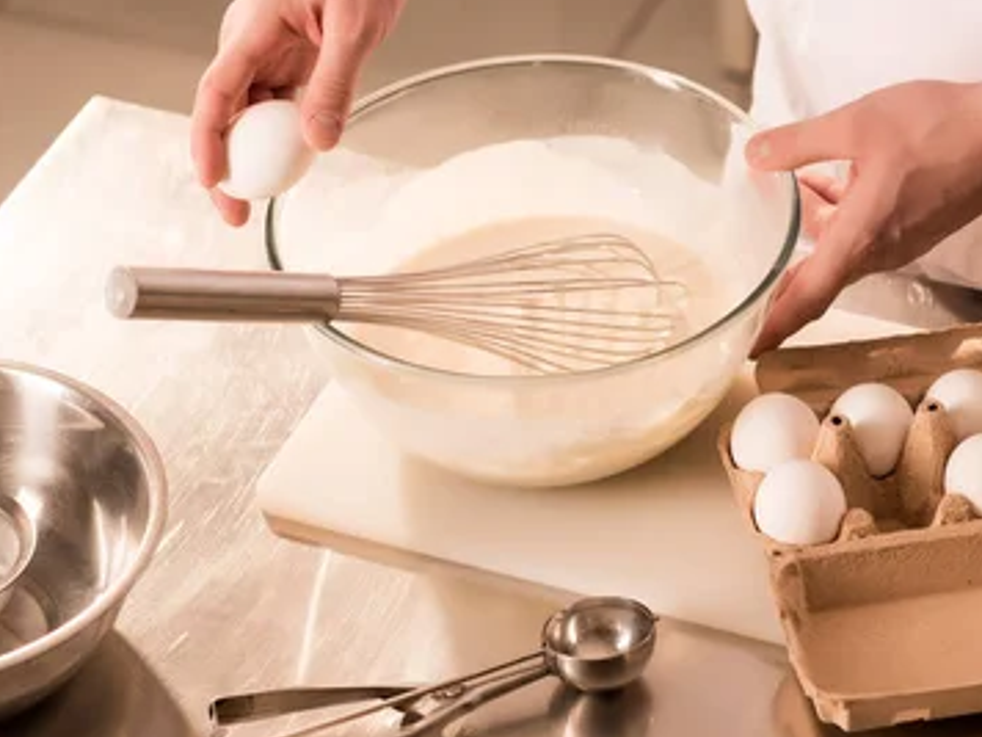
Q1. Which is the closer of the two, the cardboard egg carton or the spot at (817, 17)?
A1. cardboard egg carton

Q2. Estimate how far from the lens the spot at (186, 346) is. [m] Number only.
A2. 1.88

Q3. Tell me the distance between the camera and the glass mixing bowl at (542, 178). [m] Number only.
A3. 1.91

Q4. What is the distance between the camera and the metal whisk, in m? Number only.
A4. 1.74

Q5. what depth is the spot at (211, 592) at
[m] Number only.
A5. 1.73

